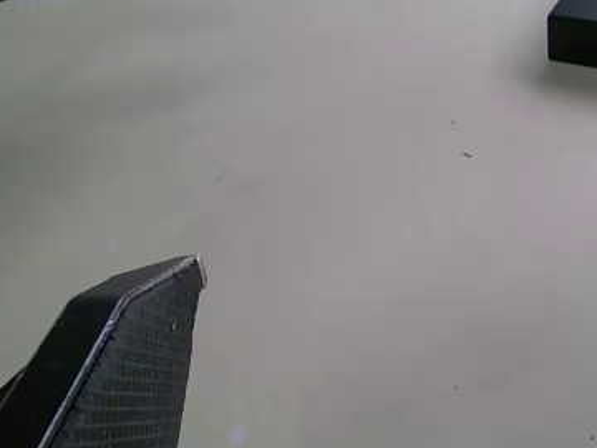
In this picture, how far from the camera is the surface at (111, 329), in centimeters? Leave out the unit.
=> 7.4
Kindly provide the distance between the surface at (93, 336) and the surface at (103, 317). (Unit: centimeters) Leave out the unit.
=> 0.3
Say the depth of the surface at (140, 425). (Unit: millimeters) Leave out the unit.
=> 76
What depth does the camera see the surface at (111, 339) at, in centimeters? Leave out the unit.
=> 7.3
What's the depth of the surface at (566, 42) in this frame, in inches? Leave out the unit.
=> 8.9
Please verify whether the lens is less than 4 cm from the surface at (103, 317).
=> Nope
